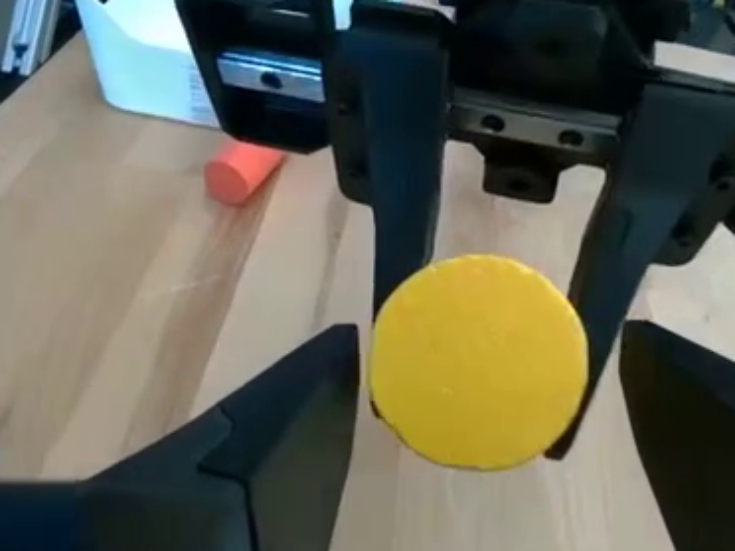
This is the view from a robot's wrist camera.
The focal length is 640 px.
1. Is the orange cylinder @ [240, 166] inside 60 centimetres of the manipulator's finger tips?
yep
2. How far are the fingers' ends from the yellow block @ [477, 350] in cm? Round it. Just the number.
2
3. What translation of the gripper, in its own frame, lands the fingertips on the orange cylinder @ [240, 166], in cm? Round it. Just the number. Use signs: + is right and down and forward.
(-12, 3, 26)
